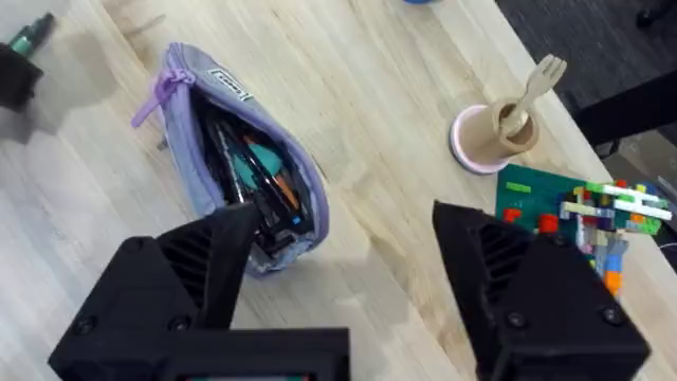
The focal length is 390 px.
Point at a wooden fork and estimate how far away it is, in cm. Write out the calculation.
Location: (548, 72)
Edge pixels: (502, 131), (559, 58)
Size in pixels = √((559 − 502)² + (131 − 58)²) = 93 px
Physical size ≈ 8.5 cm
Distance = focal length × physical size ÷ size in pixels = 390 × 8.5 ÷ 93 = 35.6 cm
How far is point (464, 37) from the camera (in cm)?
47.5
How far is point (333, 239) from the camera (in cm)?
39.8
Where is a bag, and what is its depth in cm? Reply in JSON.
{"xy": [226, 139], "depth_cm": 35.0}
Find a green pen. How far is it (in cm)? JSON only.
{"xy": [34, 32], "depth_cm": 35.3}
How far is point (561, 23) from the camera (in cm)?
162.8
